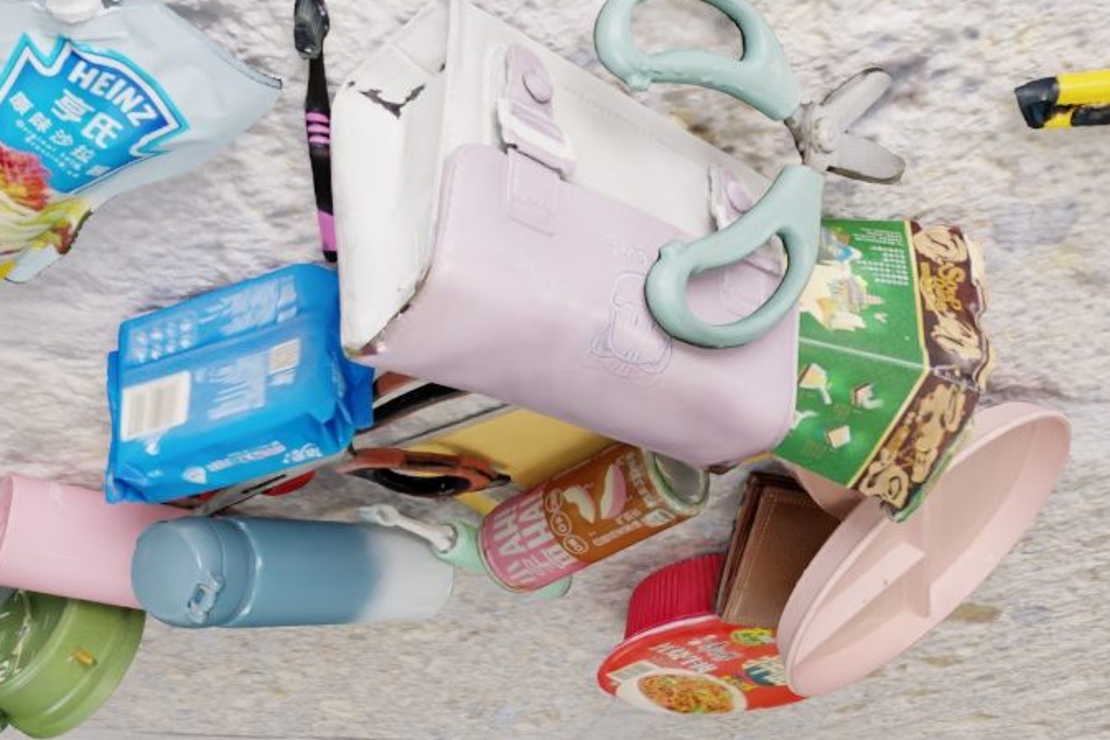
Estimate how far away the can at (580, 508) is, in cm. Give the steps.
Edges: (490, 574), (706, 471)
Physical size across the line of sight ≈ 14.2 cm
Size in the image = √((706 − 490)² + (574 − 471)²) = 239 px
Focal length ≈ 1510 px
Distance from the camera = focal length × physical size / size in the image = 1510 × 14.2 / 239 = 89.7 cm
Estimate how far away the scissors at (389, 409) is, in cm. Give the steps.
Edges: (180, 501), (500, 474)
Physical size across the line of sight ≈ 17.8 cm
Size in the image = √((500 − 180)² + (501 − 474)²) = 321 px
Distance from the camera = focal length × physical size / size in the image = 1510 × 17.8 / 321 = 83.7 cm
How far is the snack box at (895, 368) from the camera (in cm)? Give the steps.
Edges: (952, 226), (897, 520)
Physical size across the line of sight ≈ 14.6 cm
Size in the image = √((952 − 897)² + (520 − 226)²) = 299 px
Distance from the camera = focal length × physical size / size in the image = 1510 × 14.6 / 299 = 73.7 cm
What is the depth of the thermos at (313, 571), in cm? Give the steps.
Edges: (131, 571), (454, 571)
Physical size across the line of sight ≈ 19.1 cm
Size in the image = 454 − 131 = 323 px
Distance from the camera = focal length × physical size / size in the image = 1510 × 19.1 / 323 = 89.3 cm
